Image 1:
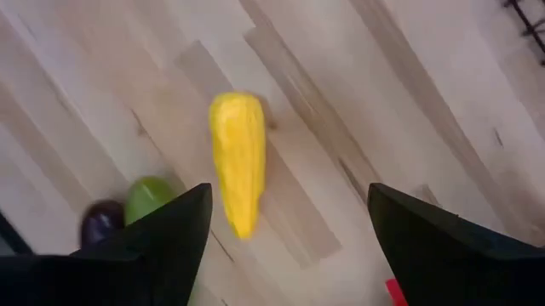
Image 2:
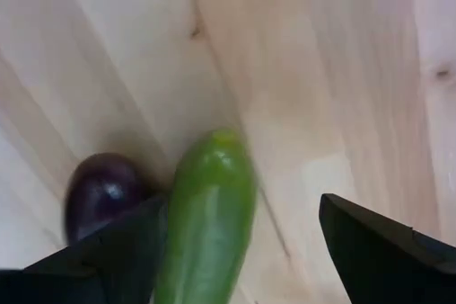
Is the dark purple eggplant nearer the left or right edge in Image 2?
left
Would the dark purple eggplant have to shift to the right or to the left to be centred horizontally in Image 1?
right
